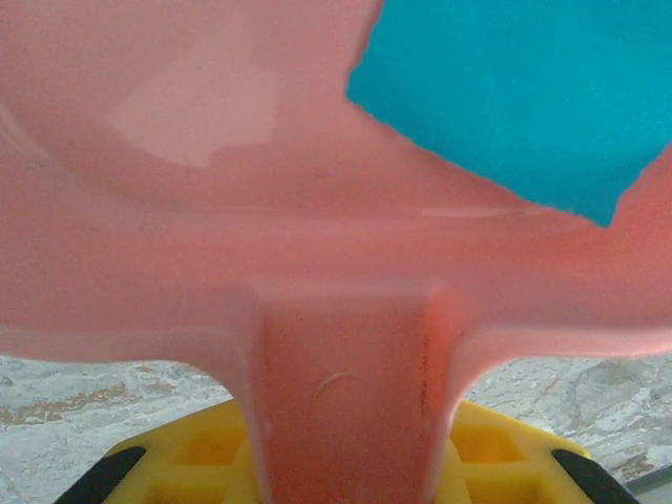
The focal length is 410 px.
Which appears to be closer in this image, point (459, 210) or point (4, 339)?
point (4, 339)

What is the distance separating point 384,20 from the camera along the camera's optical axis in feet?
0.222

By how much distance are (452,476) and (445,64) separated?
6.5 centimetres

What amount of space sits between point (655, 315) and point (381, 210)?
0.138 feet

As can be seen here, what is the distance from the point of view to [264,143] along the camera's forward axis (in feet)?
0.240

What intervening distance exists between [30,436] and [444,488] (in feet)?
0.531

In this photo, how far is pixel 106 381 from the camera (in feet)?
0.457

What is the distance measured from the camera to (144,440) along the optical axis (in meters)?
0.068

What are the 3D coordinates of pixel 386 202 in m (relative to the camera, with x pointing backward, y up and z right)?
(-0.073, 0.009, 0.008)

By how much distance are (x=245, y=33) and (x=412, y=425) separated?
6.7 centimetres

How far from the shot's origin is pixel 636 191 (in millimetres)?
72

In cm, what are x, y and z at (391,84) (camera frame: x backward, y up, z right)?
(-7.1, 2.9, 0.9)

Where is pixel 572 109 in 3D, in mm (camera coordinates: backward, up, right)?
(-71, 25, 40)

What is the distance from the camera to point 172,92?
2.79 inches

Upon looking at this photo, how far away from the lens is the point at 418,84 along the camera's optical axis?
0.231 feet

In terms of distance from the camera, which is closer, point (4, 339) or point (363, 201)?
point (4, 339)

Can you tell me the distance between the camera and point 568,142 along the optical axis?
0.072m

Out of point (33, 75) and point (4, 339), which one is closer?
point (4, 339)

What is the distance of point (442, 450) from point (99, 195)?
70 mm

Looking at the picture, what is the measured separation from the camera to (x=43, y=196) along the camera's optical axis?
6.9 cm

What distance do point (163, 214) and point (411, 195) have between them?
44mm
